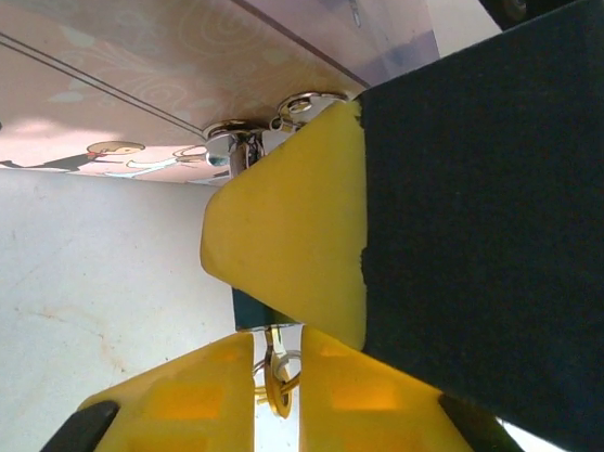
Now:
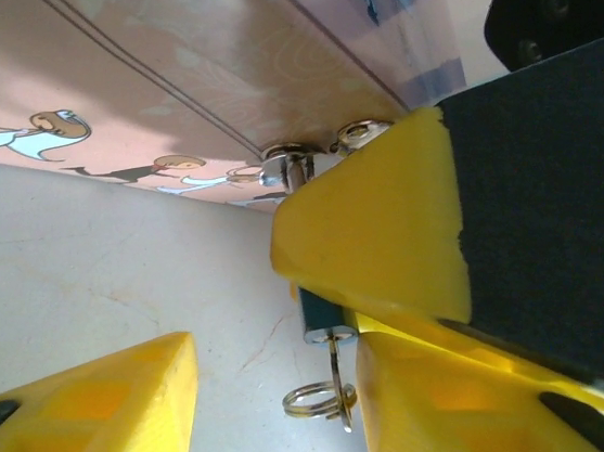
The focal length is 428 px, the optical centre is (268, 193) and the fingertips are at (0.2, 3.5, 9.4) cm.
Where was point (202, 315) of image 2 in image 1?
[157, 323]
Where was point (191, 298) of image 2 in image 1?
[143, 305]
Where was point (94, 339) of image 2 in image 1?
[25, 363]
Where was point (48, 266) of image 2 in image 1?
out of view
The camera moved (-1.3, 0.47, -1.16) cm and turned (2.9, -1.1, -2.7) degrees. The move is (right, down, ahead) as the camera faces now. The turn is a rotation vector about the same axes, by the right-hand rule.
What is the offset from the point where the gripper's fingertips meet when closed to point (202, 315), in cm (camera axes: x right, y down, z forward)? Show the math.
Match in image 1: (157, 323)
Lens distortion: small
Without the rotation = (157, 323) rotated by (-2.9, 1.1, 2.7) degrees = (157, 341)
Shift in x = 157 − 202 = -45 px
Pixels from centre = 157 − 268 = -111 px
Depth = (focal length × move right − pixels from centre × move ahead) / shift = (428 × (-1.3) − (-111) × (-1.16)) / (-45) = (-556.4 − 128.76) / (-45) = -685.16 / (-45) = 15.2 cm
Right of the camera = (x − centre x) × depth / focal length = (202 − 268) × 15.2 / 428 = -2.3 cm
Down from the camera = (y − centre y) × depth / focal length = (315 − 193) × 15.2 / 428 = 4.3 cm
Offset = (right, down, depth) − fingertips = (-2.3, 4.3, 15.2) − (0.2, 3.5, 9.4) = (-2.5, 0.8, 5.8) cm
Between the fingers? no
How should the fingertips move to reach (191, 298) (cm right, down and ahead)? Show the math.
Match in image 1: (143, 305)
Lens distortion: small
Without the rotation = (143, 305) rotated by (-2.9, 1.1, 2.7) degrees = (144, 322)
Shift in x = 144 − 191 = -47 px
Pixels from centre = 144 − 268 = -124 px
Depth = (focal length × move right − pixels from centre × move ahead) / shift = (428 × (-1.3) − (-124) × (-1.16)) / (-47) = (-556.4 − 143.84) / (-47) = -700.24 / (-47) = 14.9 cm
Right of the camera = (x − centre x) × depth / focal length = (191 − 268) × 14.9 / 428 = -2.7 cm
Down from the camera = (y − centre y) × depth / focal length = (298 − 193) × 14.9 / 428 = 3.7 cm
Offset = (right, down, depth) − fingertips = (-2.7, 3.7, 14.9) − (0.2, 3.5, 9.4) = (-2.9, 0.2, 5.5) cm
Between the fingers? no
